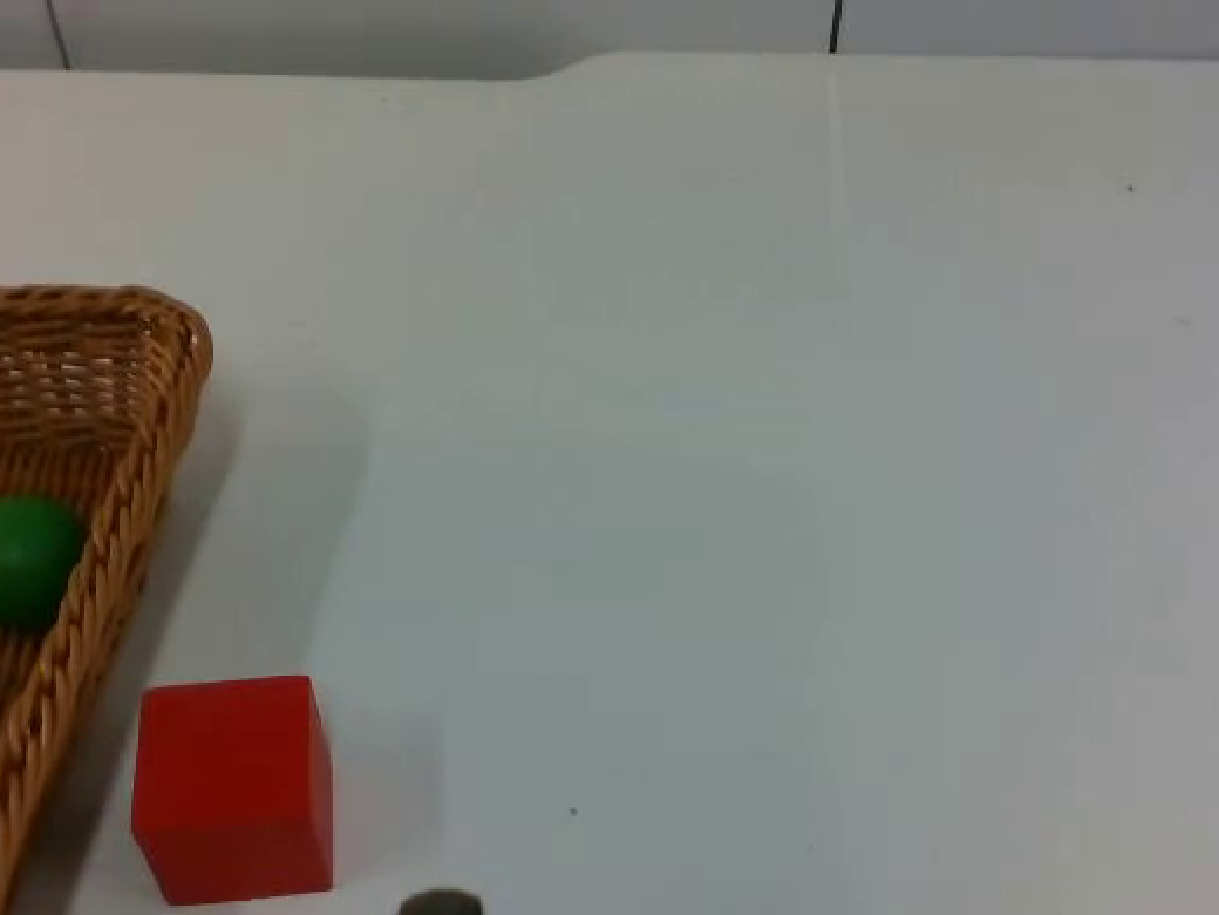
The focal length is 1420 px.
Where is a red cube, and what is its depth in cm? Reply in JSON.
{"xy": [233, 787], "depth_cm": 40.1}
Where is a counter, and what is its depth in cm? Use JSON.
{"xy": [854, 472], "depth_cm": 54.2}
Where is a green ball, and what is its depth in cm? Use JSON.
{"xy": [15, 559], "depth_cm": 45.2}
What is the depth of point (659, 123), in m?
0.695
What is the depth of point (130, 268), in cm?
62.9
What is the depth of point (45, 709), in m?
0.397
